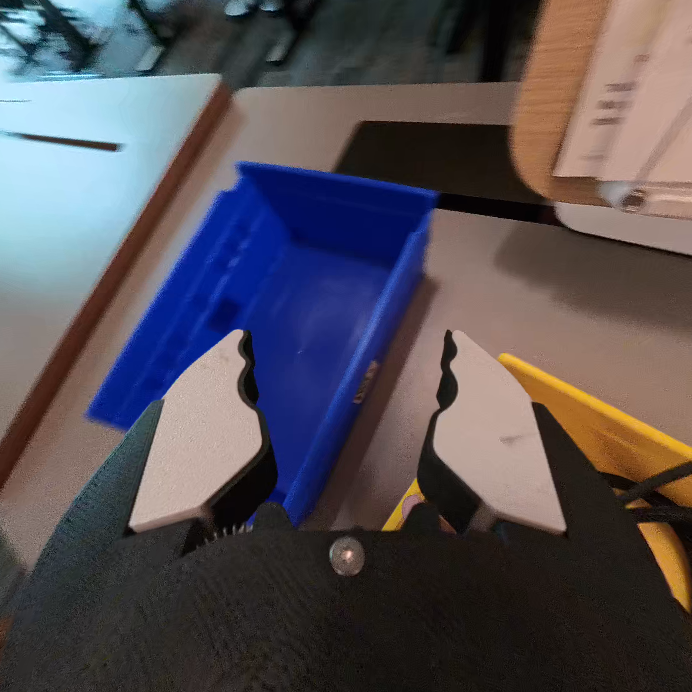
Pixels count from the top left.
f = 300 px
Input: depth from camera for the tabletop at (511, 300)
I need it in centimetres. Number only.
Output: 27.9
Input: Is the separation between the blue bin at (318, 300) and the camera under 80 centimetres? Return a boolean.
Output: true
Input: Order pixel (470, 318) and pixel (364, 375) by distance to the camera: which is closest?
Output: pixel (364, 375)
